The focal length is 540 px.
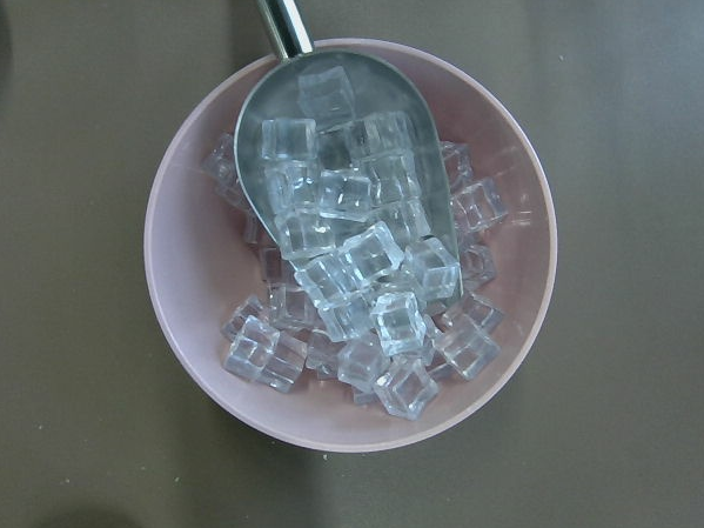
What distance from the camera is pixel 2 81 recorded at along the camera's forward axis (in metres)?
0.37

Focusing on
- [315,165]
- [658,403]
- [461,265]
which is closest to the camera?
[315,165]

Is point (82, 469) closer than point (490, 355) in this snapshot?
No

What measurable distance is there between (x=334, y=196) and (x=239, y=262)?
0.10 meters

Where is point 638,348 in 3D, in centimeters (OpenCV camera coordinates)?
(18.9, 5.6, 35.6)

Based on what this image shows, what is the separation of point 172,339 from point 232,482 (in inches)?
5.70

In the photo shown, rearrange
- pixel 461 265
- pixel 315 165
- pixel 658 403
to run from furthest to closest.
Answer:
pixel 658 403 → pixel 461 265 → pixel 315 165

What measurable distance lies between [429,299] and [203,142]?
0.465 ft

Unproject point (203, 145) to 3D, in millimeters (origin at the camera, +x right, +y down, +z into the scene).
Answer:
(-77, -62, 285)

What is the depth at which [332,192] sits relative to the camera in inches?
10.76

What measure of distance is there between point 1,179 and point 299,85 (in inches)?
9.37

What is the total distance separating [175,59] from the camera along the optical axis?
369 mm

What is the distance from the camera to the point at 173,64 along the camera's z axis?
0.37 metres

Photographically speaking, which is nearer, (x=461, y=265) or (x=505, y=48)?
(x=461, y=265)

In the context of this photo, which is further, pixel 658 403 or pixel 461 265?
pixel 658 403

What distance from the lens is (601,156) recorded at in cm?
36.0

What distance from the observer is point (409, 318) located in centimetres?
26.9

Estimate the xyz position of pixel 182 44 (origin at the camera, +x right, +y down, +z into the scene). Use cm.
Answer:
(-11.4, -14.9, 36.9)

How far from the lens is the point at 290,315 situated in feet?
0.97

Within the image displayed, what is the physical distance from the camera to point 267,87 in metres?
0.25

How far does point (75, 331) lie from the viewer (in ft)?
1.19

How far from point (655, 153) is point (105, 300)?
37.9 cm

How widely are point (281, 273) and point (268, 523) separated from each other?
0.17 meters
